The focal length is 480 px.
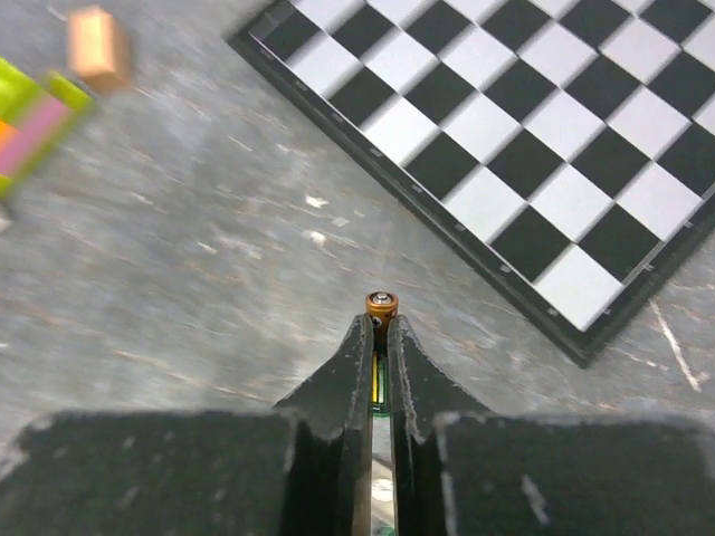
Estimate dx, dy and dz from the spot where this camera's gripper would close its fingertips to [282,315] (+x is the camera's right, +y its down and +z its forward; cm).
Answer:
(-5.5, 1.2, 15.7)

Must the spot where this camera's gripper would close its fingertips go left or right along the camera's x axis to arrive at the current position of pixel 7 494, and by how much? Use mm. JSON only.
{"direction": "left", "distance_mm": 30}

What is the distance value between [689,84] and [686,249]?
4.21 inches

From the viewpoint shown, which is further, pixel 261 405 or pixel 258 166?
pixel 258 166

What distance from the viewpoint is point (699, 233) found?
26.0 centimetres

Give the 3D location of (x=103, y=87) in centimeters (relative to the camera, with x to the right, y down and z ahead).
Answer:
(-18.3, -13.0, 35.8)

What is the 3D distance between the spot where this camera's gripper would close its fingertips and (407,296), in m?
0.150

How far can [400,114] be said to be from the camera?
11.97 inches

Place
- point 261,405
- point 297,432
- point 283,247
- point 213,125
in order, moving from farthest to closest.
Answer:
point 213,125, point 283,247, point 261,405, point 297,432

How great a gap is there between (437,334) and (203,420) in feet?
0.862

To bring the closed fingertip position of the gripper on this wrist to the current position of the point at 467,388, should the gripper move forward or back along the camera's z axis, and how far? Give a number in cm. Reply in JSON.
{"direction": "forward", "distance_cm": 13.0}

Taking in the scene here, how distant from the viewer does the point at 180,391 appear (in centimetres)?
30.4

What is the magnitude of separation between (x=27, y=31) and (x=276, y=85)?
0.727 feet

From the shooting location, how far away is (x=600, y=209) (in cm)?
27.2

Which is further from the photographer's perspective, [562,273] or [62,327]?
[62,327]

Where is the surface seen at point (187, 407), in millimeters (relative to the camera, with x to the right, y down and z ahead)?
(-104, 85, 301)

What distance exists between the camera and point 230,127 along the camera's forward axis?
0.343m

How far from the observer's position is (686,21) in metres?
0.292

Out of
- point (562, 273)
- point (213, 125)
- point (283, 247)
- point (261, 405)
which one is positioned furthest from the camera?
point (213, 125)

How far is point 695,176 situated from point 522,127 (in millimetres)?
104

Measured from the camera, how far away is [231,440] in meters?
0.034

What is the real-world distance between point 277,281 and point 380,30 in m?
0.180

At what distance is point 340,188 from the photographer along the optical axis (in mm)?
321

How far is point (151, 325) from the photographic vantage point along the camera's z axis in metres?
0.317

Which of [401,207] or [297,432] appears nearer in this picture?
[297,432]

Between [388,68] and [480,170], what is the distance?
3.65 inches

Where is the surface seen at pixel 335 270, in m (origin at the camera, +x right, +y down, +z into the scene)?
(-0.013, 0.002, 0.308)
